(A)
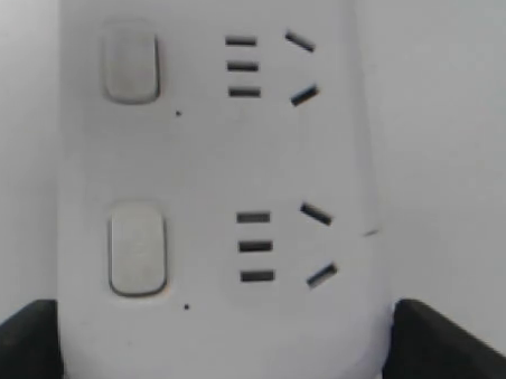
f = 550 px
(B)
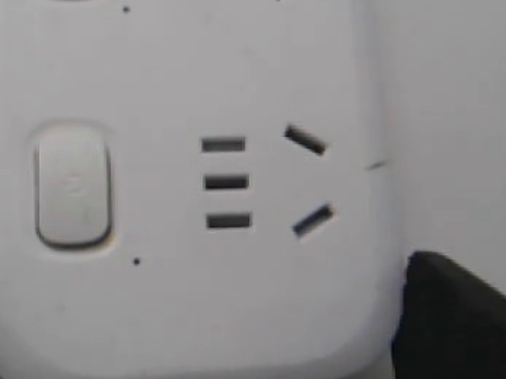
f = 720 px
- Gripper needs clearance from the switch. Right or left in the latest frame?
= right
